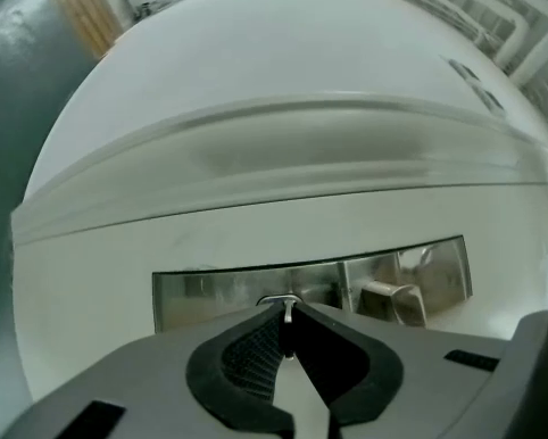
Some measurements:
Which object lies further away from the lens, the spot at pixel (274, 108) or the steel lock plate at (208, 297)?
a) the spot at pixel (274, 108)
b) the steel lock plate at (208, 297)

a

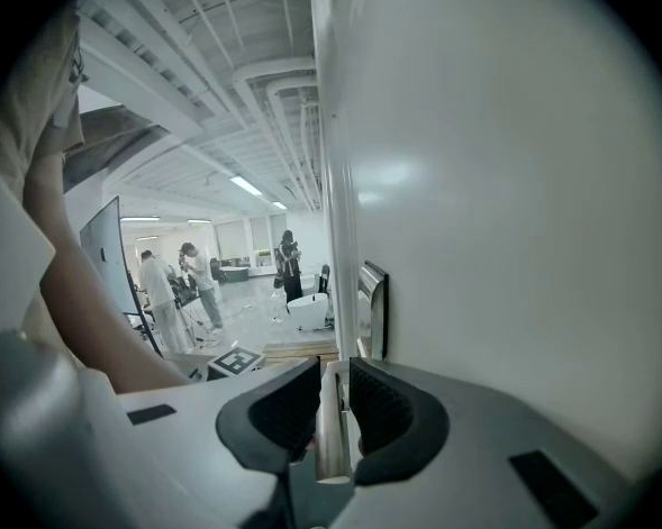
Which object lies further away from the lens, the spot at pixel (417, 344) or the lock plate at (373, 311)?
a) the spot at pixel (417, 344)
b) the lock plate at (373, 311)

b

